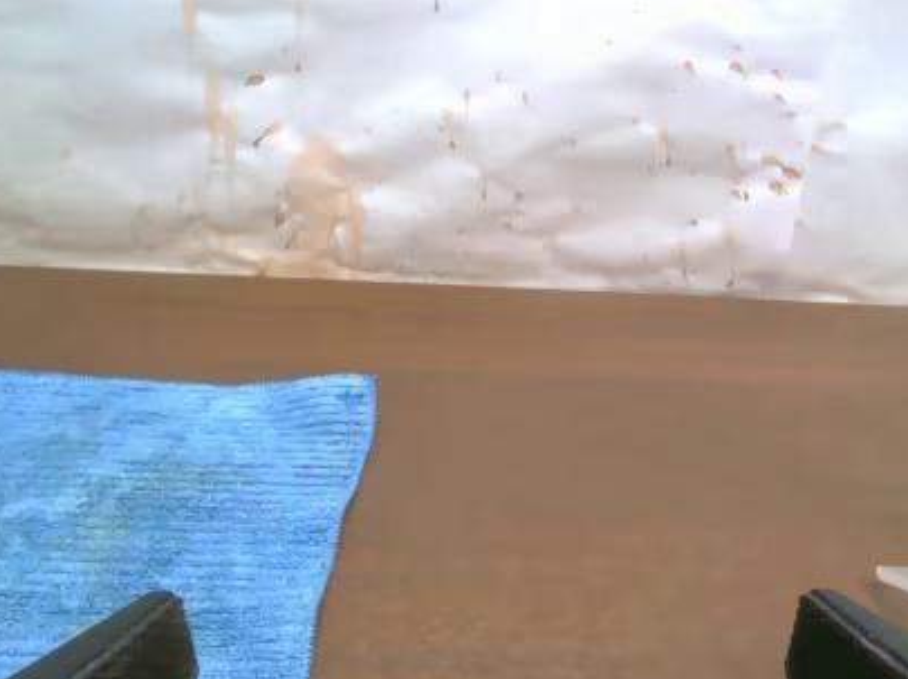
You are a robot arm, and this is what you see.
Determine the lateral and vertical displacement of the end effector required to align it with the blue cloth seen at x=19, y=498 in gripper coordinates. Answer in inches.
left 9.4, down 5.7
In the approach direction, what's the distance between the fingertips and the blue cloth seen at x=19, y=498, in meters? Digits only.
0.206
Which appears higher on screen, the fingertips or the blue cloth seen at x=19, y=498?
the blue cloth seen at x=19, y=498
